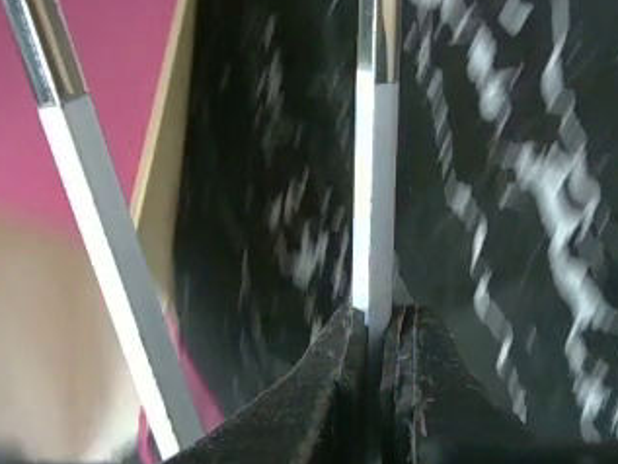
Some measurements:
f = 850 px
camera-to-pixel (231, 240) distance - 16 inches
pixel (77, 67) camera range - 5 inches
pixel (537, 100) depth estimate - 11 inches
spatial distance pixel (162, 394) to pixel (77, 67) - 2 inches
